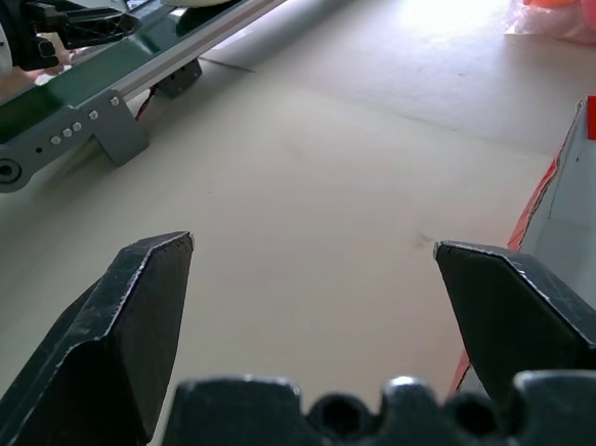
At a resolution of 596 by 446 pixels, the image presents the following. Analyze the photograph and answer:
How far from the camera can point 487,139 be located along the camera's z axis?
0.296 m

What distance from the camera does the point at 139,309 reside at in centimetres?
6.5

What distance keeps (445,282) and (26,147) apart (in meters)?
0.318

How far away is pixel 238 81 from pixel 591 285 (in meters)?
0.361

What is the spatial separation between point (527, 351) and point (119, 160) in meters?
0.349

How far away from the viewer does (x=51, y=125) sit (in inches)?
11.93

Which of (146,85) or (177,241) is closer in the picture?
(177,241)

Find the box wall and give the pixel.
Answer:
(566, 178)

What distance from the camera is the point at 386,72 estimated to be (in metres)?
0.389

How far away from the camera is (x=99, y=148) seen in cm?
38.8

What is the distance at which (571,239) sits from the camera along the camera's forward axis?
219 mm

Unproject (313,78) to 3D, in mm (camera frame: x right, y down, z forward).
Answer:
(16, -146, 410)

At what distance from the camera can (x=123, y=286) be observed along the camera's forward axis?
0.065 meters

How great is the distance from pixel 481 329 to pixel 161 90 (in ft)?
1.396

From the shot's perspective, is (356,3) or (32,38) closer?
(32,38)

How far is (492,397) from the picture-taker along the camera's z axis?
80 mm

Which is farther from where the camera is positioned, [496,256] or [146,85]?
[146,85]

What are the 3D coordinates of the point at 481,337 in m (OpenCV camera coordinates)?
(0.038, 0.024, 0.085)
